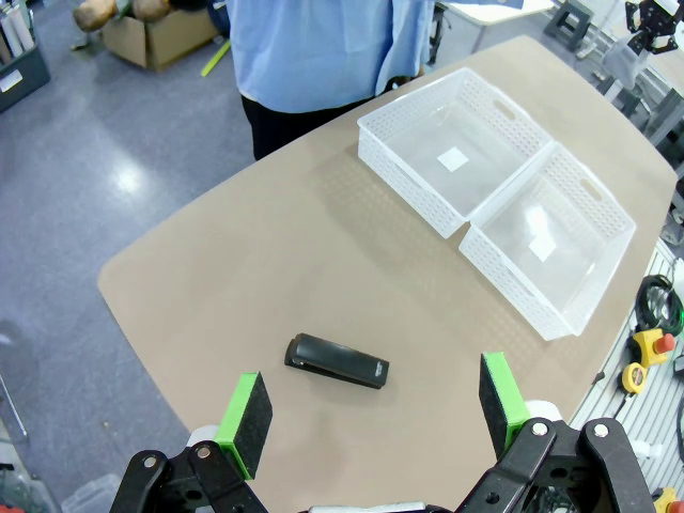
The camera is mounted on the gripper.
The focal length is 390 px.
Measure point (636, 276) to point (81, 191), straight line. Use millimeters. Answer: 2038 mm.
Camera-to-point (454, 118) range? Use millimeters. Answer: 673 mm.
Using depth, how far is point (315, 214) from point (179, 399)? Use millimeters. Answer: 307 mm.
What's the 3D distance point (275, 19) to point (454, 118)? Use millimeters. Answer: 370 mm.
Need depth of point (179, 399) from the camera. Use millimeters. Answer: 414 mm.
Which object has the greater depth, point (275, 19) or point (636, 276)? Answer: Point (636, 276).
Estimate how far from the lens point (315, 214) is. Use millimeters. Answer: 543 mm.
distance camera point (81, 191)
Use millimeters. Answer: 1507 mm.
